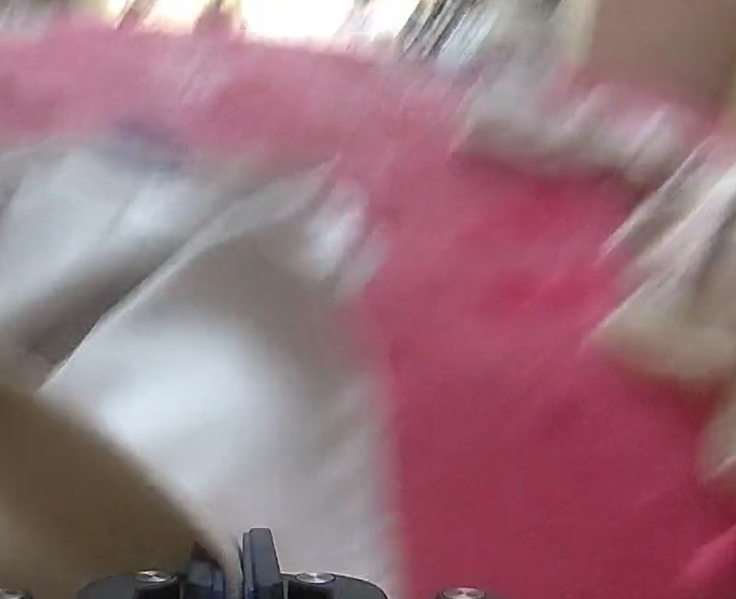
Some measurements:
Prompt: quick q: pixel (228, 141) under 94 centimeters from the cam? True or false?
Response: true

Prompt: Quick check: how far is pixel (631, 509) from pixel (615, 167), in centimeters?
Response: approx. 34.0 centimeters

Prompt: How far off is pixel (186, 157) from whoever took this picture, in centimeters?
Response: approx. 51.9 centimeters

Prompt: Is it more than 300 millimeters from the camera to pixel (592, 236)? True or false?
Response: true

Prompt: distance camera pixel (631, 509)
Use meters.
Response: approx. 0.334 meters

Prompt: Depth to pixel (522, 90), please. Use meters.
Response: approx. 0.704 meters

